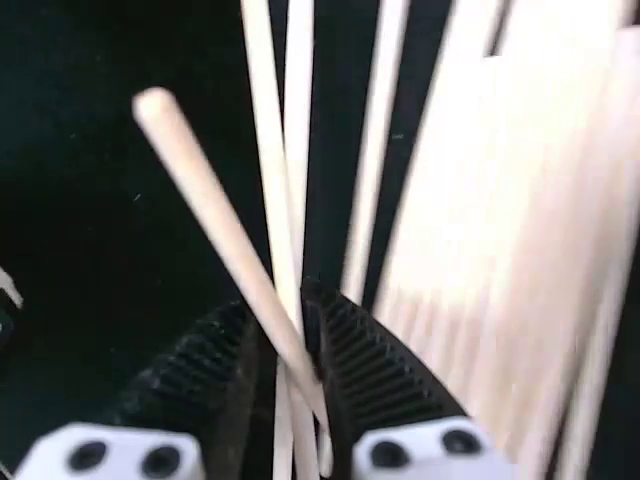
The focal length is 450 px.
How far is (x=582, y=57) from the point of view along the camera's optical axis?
0.138 metres

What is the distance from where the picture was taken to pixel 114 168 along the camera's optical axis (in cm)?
14.5

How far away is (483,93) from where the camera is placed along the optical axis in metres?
0.142

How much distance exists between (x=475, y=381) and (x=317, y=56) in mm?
120

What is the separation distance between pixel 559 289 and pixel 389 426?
99mm

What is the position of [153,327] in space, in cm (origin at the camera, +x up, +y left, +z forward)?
(-3.0, 6.2, 15.8)

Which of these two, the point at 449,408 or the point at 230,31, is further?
the point at 230,31

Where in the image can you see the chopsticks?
(201, 191)

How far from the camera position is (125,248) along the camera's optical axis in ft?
0.495

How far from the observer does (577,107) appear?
0.464 feet

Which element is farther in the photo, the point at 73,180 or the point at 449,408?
the point at 73,180

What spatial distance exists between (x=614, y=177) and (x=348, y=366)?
0.109 metres

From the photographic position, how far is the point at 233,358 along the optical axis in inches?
3.97

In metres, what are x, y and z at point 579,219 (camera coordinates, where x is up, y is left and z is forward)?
(0.007, -0.082, 0.149)

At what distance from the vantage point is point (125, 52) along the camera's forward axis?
0.450ft

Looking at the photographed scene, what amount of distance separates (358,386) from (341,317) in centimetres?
2.6

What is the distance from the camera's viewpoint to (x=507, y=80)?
5.56 inches
